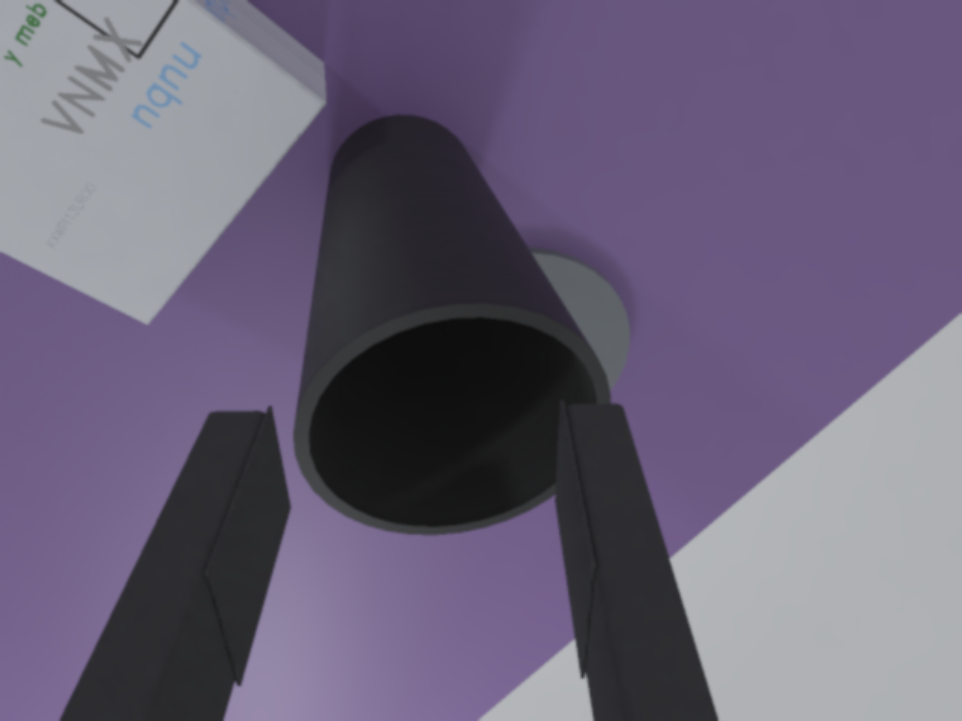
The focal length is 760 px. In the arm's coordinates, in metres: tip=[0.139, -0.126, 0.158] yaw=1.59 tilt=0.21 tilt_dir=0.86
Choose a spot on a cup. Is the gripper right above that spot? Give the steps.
Cup: at (442, 385)
Going straight down, the gripper lands at: (371, 158)
Error right in the picture ≈ 0.011 m
Error up in the picture ≈ -0.037 m
Picture right, in the arm's axes = (cos(yaw), sin(yaw)) = (cos(1.59), sin(1.59)) = (-0.019, 1.000)
Picture up, in the arm's axes = (-sin(yaw), cos(yaw)) = (-1.000, -0.019)
Move = error right × picture right + error up × picture up = 0.011 × (-0.019, 1.000) + (-0.037) × (-1.000, -0.019) = (0.037, 0.012) m
Target = tip + move = (0.139, -0.126) + (0.037, 0.012) = (0.176, -0.114) m
Length of the move = √(0.037² + 0.012²) = 0.039 m
Lined up (within 0.02 m)? 0.039 ≥ 0.02, so no
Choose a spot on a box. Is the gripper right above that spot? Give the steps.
Box: at (140, 134)
Going straight down, the gripper lands at: (371, 158)
Error right in the picture ≈ -0.057 m
Error up in the picture ≈ 0.023 m
Picture right, in the arm's axes = (cos(yaw), sin(yaw)) = (cos(1.59), sin(1.59)) = (-0.019, 1.000)
Picture up, in the arm's axes = (-sin(yaw), cos(yaw)) = (-1.000, -0.019)
Move = error right × picture right + error up × picture up = -0.057 × (-0.019, 1.000) + 0.023 × (-1.000, -0.019) = (-0.022, -0.057) m
Target = tip + move = (0.139, -0.126) + (-0.022, -0.057) = (0.117, -0.183) m
Length of the move = √((-0.022)² + (-0.057)²) = 0.061 m
Lined up (within 0.02 m)? 0.061 ≥ 0.02, so no
